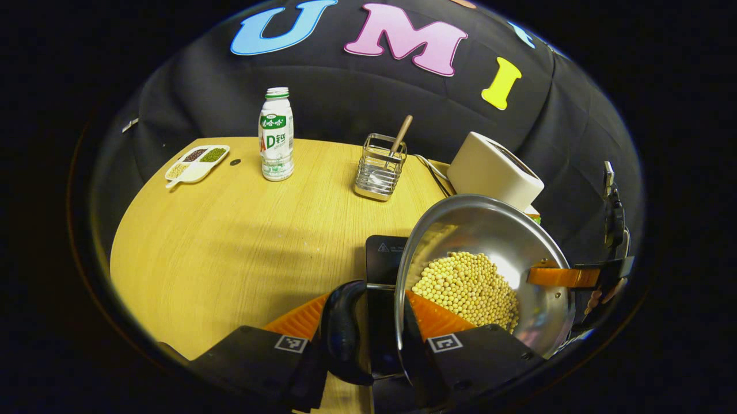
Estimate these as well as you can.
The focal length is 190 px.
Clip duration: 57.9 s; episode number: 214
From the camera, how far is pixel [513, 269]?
That's 20.0 cm.
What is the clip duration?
57.9 s
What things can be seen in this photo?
A wooden table holds a bottle, a divided dish, a wire utensil holder, a white appliance, and a metal pot of yellow beans, with colourful letters on the dark cloth behind.
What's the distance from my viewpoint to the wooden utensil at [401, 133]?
Depth: 32.8 cm.
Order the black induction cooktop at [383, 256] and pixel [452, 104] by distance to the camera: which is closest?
The black induction cooktop at [383, 256] is nearer.
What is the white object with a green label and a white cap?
A drink bottle
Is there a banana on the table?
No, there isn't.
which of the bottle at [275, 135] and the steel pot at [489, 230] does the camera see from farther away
The bottle, it's more distant.
